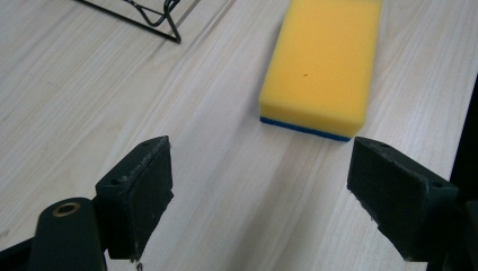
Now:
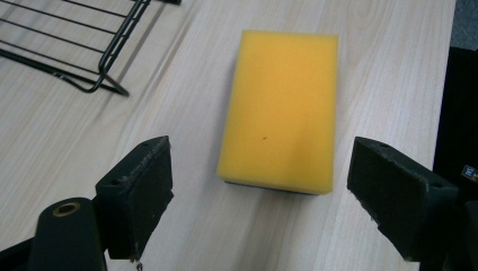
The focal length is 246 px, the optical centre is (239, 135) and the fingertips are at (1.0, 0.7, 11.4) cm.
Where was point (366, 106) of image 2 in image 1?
[401, 73]
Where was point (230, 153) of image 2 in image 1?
[273, 83]
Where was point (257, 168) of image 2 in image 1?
[296, 98]
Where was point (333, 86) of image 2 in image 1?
[373, 40]
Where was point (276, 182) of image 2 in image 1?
[312, 111]
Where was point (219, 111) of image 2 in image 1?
[261, 62]
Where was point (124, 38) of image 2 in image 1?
out of view
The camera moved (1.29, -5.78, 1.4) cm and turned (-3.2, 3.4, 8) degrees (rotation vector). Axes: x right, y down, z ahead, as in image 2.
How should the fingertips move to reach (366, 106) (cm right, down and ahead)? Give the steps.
Same point in image 1: (401, 73)
Lens distortion: small
With the camera's turn undone = (401, 73) rotated by (3.2, -3.4, -8) degrees = (373, 40)
Parallax in y = 40 - 106 = -66 px
Pixels from centre = 40 - 135 = -95 px
Depth = (focal length * move down - pixels from centre * move ahead) / parallax = (246 * (-5.78) - (-95) * 1.4) / (-66) = (-1421.88 - (-133)) / (-66) = -1288.88 / (-66) = 19.5 cm
Right of the camera = (x - centre x) * depth / focal length = (366 - 239) * 19.5 / 246 = 10.1 cm
Down from the camera = (y - centre y) * depth / focal length = (106 - 135) * 19.5 / 246 = -2.3 cm
From the fingertips = (right, down, depth) - fingertips = (10.1, -2.3, 19.5) - (1.0, 0.7, 11.4) = (9.1, -3.0, 8.1) cm
Would the fingertips close on that exact spot? no
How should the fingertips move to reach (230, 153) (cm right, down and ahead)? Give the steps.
Same point in image 1: (273, 83)
Lens distortion: small
With the camera's turn undone = (273, 83) rotated by (3.2, -3.4, -8) degrees = (250, 66)
Parallax in y = 66 - 153 = -87 px
Pixels from centre = 66 - 135 = -69 px
Depth = (focal length * move down - pixels from centre * move ahead) / parallax = (246 * (-5.78) - (-69) * 1.4) / (-87) = (-1421.88 - (-96.6)) / (-87) = -1325.28 / (-87) = 15.2 cm
Right of the camera = (x - centre x) * depth / focal length = (230 - 239) * 15.2 / 246 = -0.6 cm
Down from the camera = (y - centre y) * depth / focal length = (153 - 135) * 15.2 / 246 = 1.1 cm
From the fingertips = (right, down, depth) - fingertips = (-0.6, 1.1, 15.2) - (1.0, 0.7, 11.4) = (-1.6, 0.4, 3.8) cm
Would the fingertips close on that exact spot? no
